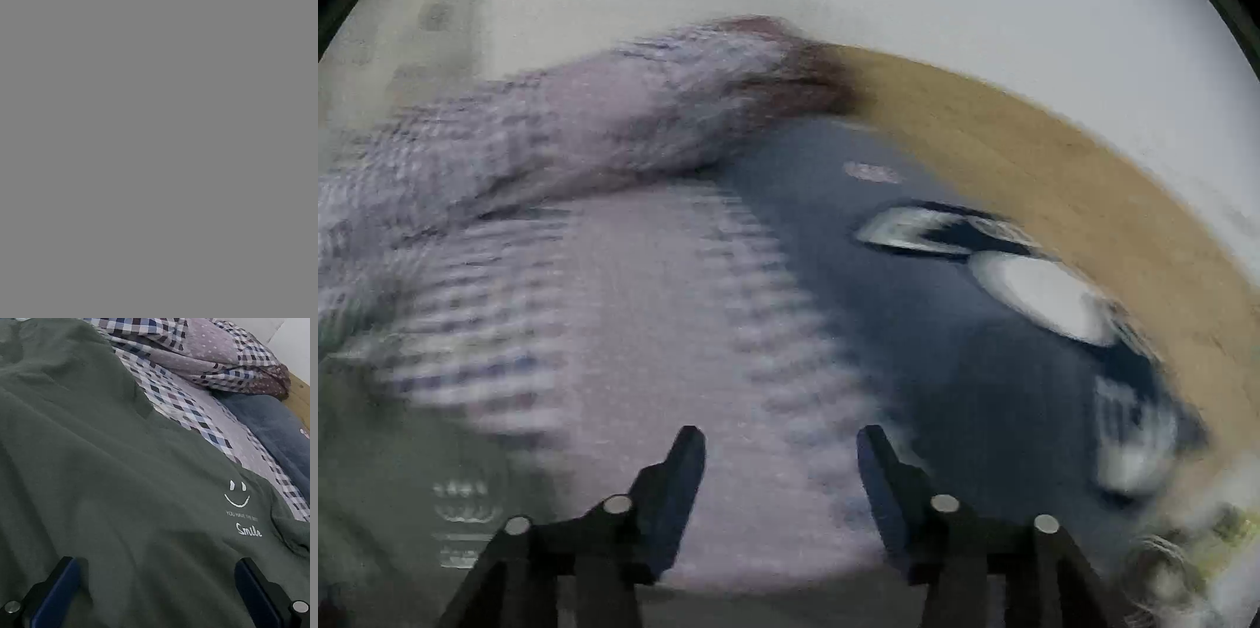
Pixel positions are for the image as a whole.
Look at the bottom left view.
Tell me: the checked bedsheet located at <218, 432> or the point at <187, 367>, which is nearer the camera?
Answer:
Depth-wise, of the checked bedsheet located at <218, 432> and the point at <187, 367>, the nearer is the checked bedsheet located at <218, 432>.
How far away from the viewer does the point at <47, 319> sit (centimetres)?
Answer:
In camera coordinates, the point at <47, 319> has a depth of 19.4 centimeters.
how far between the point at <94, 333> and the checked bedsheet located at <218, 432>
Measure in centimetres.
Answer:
From the point at <94, 333> to the checked bedsheet located at <218, 432> it is 34.8 centimeters.
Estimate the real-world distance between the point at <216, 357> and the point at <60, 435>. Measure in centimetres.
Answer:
The 3D distance between the point at <216, 357> and the point at <60, 435> comes to 78.0 centimeters.
